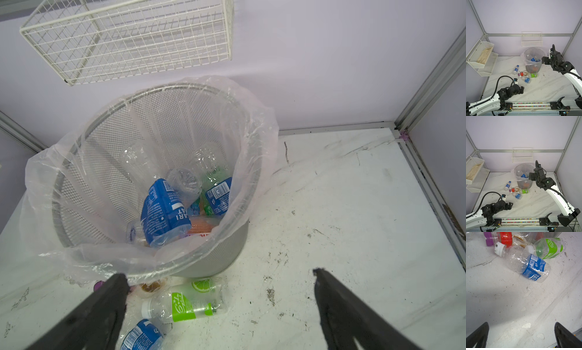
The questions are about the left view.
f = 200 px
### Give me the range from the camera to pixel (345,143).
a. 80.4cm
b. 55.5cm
b

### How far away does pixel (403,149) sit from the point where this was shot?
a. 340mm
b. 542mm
b

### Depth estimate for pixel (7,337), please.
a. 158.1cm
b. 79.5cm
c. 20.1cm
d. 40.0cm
d

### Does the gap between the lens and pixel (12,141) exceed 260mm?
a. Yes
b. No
a

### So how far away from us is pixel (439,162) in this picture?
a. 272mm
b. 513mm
b

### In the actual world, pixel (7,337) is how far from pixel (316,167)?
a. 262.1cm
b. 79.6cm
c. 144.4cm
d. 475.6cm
b

